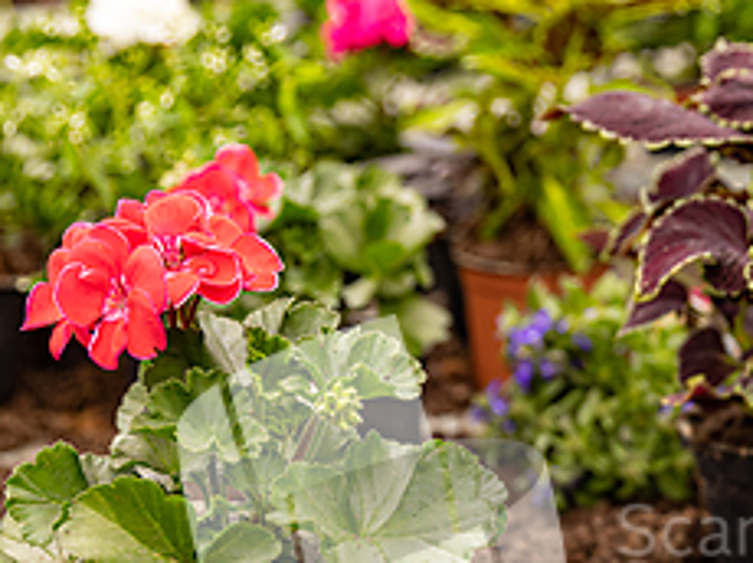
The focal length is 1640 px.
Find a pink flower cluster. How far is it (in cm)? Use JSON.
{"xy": [158, 260], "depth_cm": 62.0}
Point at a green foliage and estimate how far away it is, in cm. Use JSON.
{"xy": [237, 518], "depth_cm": 64.3}
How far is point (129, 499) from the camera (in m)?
0.611
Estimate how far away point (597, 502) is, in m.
1.035
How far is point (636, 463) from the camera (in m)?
1.016
